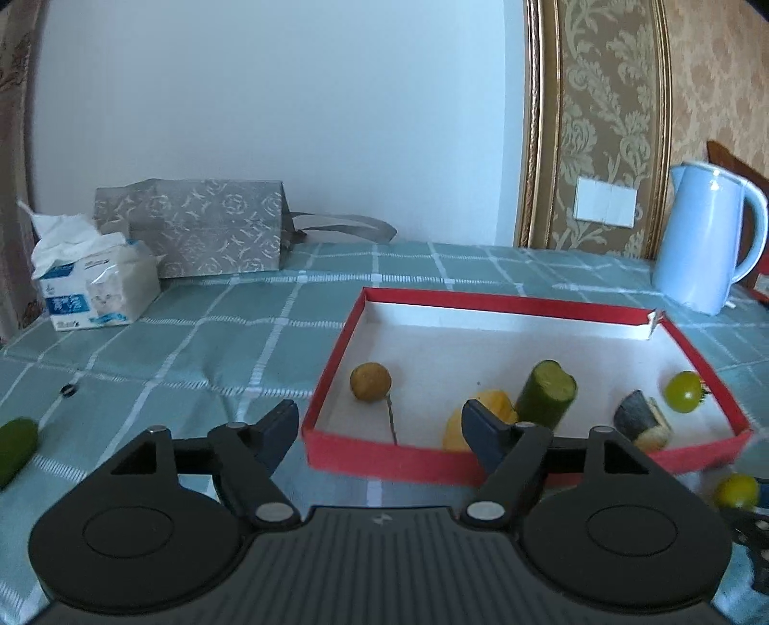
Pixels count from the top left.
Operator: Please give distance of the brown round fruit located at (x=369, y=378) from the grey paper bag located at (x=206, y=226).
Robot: Around 32.4cm.
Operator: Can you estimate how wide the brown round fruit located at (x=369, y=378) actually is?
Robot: roughly 2.7cm
